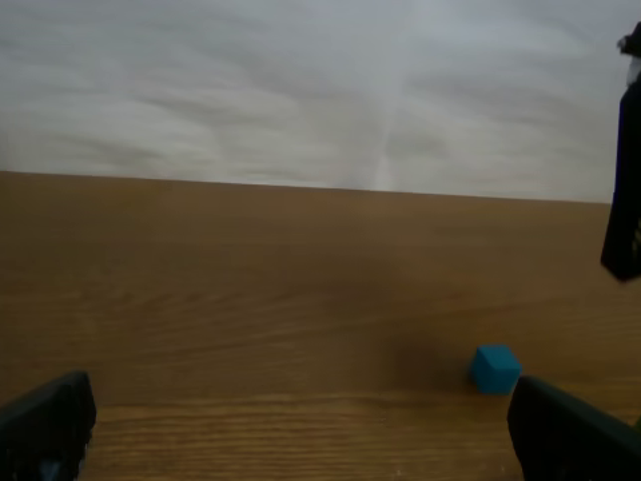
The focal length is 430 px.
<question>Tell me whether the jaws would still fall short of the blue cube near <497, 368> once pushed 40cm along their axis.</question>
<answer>no</answer>
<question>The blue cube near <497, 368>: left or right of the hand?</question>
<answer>right</answer>
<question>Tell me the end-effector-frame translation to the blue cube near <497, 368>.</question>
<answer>14.3cm to the right; 16.1cm down; 19.2cm forward</answer>
